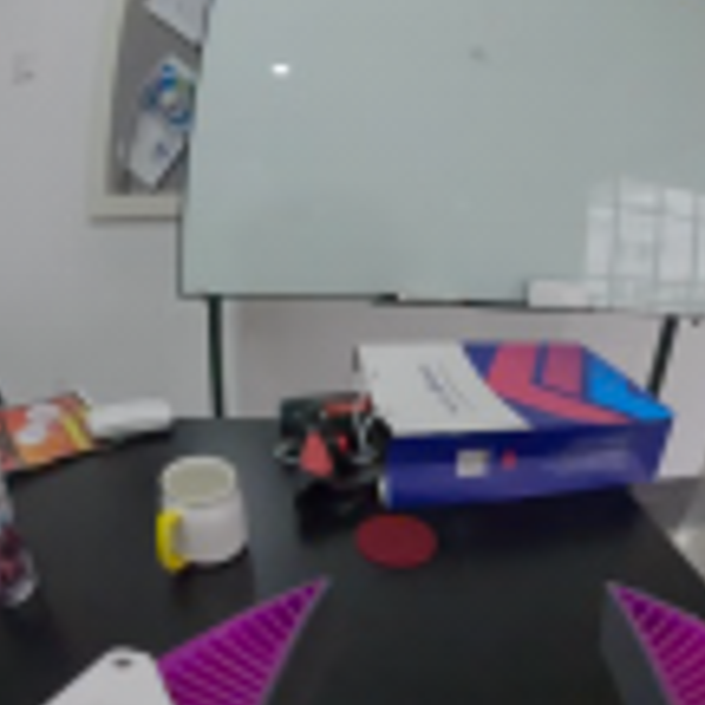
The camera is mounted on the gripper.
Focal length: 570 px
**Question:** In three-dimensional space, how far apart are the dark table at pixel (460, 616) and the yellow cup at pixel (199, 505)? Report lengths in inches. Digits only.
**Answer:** 10.9

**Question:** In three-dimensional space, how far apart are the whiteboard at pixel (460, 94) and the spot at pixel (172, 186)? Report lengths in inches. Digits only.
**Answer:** 30.8

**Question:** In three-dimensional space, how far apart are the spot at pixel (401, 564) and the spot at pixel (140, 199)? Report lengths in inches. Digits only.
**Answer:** 47.9

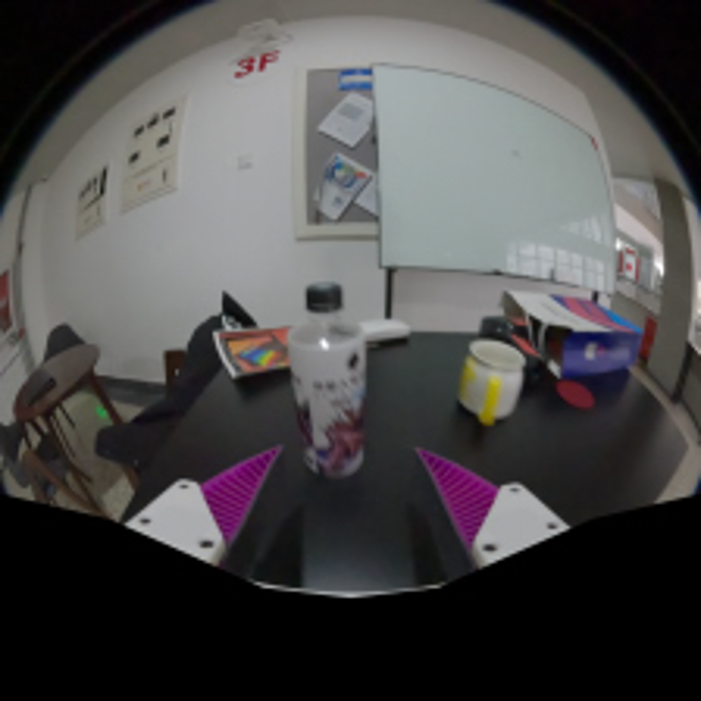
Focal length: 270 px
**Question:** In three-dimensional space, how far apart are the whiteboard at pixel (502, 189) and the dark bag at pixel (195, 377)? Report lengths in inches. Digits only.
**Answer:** 44.6

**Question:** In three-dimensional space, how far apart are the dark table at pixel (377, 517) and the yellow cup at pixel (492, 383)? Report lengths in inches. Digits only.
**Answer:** 7.8

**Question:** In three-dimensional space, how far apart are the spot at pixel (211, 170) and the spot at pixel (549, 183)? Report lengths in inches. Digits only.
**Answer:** 63.1

